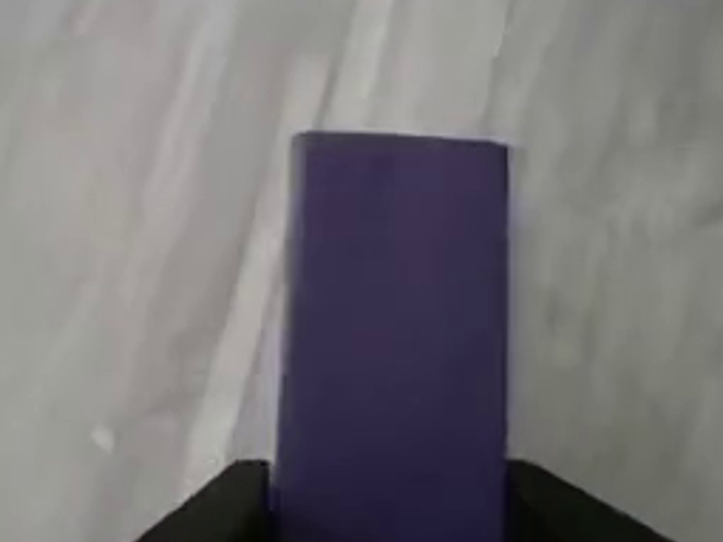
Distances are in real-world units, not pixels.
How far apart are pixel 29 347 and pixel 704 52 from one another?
0.095m

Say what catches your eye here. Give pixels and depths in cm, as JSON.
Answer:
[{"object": "purple block", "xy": [401, 398], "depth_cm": 9.6}]

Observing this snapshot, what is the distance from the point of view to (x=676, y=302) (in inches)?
4.60

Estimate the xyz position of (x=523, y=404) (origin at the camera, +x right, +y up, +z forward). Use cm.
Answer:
(1.9, -1.6, 11.3)

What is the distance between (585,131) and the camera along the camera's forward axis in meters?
0.123

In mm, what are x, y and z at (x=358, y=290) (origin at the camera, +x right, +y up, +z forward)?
(-1, -2, 99)

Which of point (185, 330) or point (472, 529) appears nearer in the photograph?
point (472, 529)

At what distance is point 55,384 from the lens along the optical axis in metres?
0.114

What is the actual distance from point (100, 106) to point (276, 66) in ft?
0.080

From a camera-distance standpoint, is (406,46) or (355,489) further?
(406,46)

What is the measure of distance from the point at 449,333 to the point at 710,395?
37 mm

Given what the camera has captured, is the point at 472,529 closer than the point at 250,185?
Yes

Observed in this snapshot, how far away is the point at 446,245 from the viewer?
0.331ft

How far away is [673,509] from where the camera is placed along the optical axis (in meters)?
0.110

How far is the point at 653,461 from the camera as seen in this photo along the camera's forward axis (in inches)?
4.40

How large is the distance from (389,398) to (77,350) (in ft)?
0.144

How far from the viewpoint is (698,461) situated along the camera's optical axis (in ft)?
0.367

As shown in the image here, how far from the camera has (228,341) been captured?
116 mm
